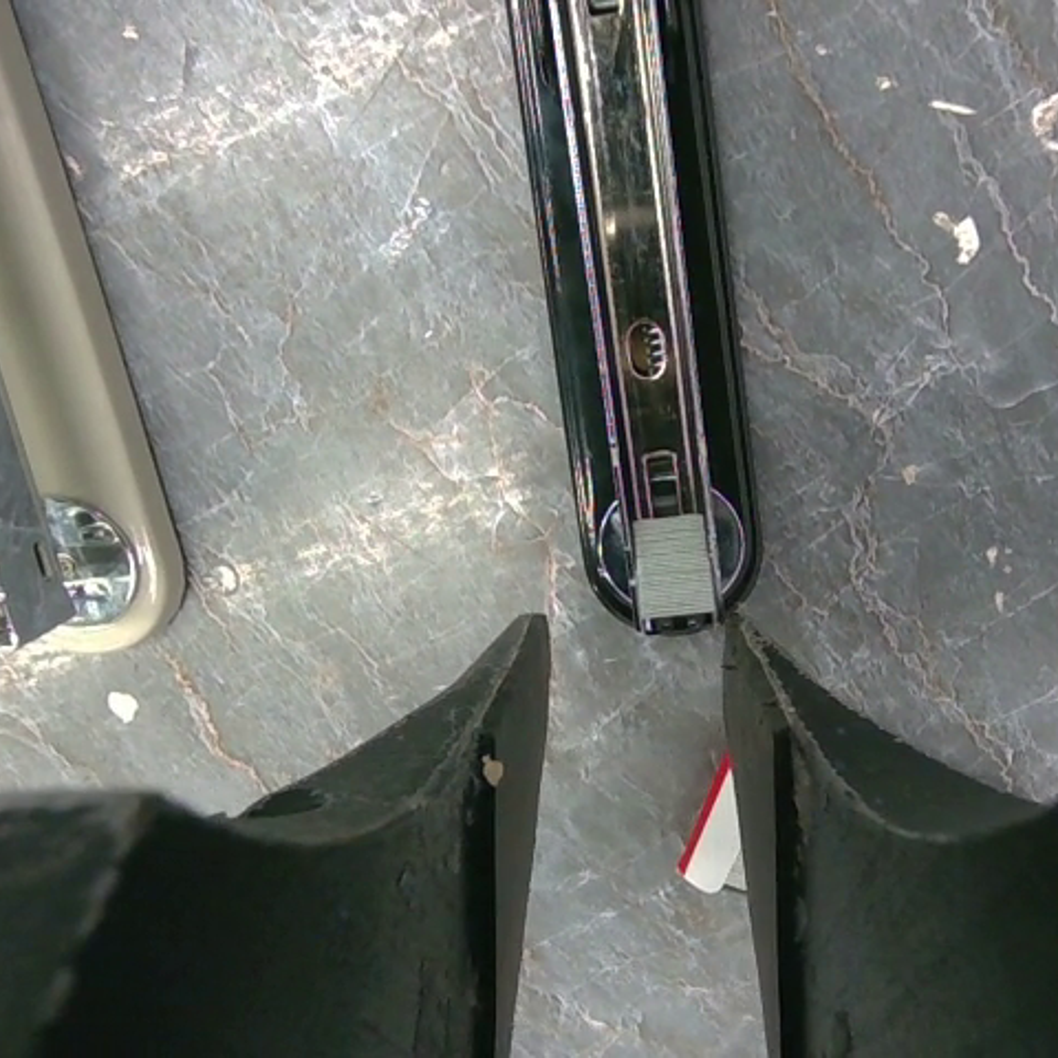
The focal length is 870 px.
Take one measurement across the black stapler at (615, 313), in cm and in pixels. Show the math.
Physical size ~ 3.3 cm
Edge pixels: (552, 321), (731, 299)
Size in the image = sqrt((731 - 552)**2 + (321 - 299)**2) = 180 px
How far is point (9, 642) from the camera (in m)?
0.151
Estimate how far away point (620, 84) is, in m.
0.130
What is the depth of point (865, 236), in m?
0.162
